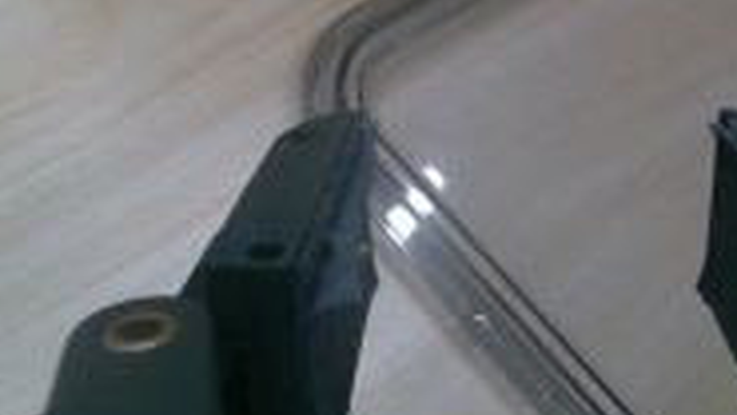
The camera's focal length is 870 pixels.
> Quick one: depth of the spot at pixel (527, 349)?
Maybe 17.0 cm.
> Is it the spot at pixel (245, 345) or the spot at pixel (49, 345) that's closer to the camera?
The spot at pixel (245, 345) is nearer.
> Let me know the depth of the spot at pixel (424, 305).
Around 17.1 cm.
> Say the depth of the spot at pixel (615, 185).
Somewhere near 19.0 cm.
